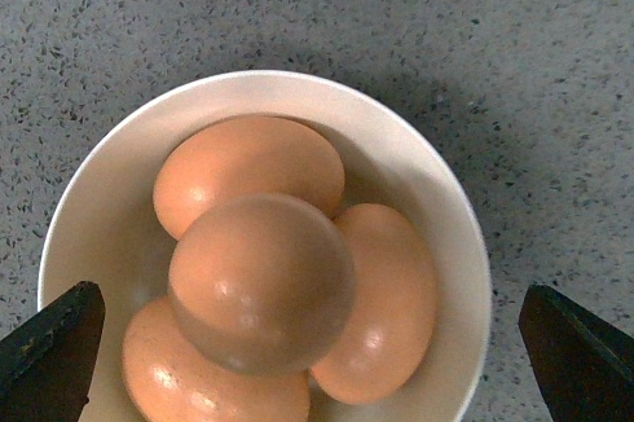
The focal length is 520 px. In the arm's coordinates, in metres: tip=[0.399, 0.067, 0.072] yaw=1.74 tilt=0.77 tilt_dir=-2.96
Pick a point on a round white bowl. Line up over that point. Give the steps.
Round white bowl: pixel (108, 241)
Going straight down, the gripper lands at: (302, 299)
Offset right in the image ~ -0.055 m
Offset up in the image ~ 0.017 m
Image right, in the arm's axes = (cos(yaw), sin(yaw)) = (cos(1.74), sin(1.74)) = (-0.168, 0.986)
Image up, in the arm's axes = (-sin(yaw), cos(yaw)) = (-0.986, -0.168)
Move = offset right * image right + offset up * image up = -0.055 * (-0.168, 0.986) + 0.017 * (-0.986, -0.168) = (-0.008, -0.057) m
Goal = tip + move = (0.399, 0.067) + (-0.008, -0.057) = (0.391, 0.010) m
Length of the move = sqrt((-0.008)**2 + (-0.057)**2) = 0.058 m
Lined up before moving (within 0.02 m)? 0.058 >= 0.02, so no
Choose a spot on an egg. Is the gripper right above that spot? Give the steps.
Egg: pixel (381, 346)
Going straight down, the gripper lands at: (302, 299)
Offset right in the image ~ 0.024 m
Offset up in the image ~ -0.010 m
Image right, in the arm's axes = (cos(yaw), sin(yaw)) = (cos(1.74), sin(1.74)) = (-0.168, 0.986)
Image up, in the arm's axes = (-sin(yaw), cos(yaw)) = (-0.986, -0.168)
Move = offset right * image right + offset up * image up = 0.024 * (-0.168, 0.986) + (-0.010) * (-0.986, -0.168) = (0.006, 0.025) m
Goal = tip + move = (0.399, 0.067) + (0.006, 0.025) = (0.405, 0.092) m
Length of the move = sqrt(0.006**2 + 0.025**2) = 0.026 m
Lined up (within 0.02 m)? 0.026 >= 0.02, so no
